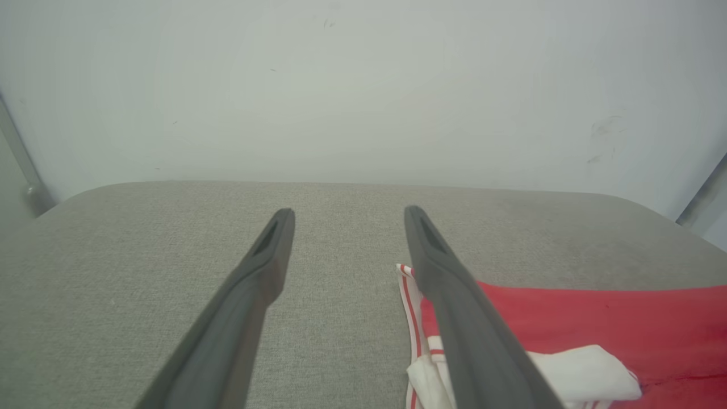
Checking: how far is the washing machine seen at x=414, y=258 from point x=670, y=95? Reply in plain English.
I can't spot any washing machine.
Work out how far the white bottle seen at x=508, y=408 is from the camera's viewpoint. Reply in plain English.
I don't see any white bottle in this image.
Give the pixel coordinates of the pale wall.
x=364, y=86
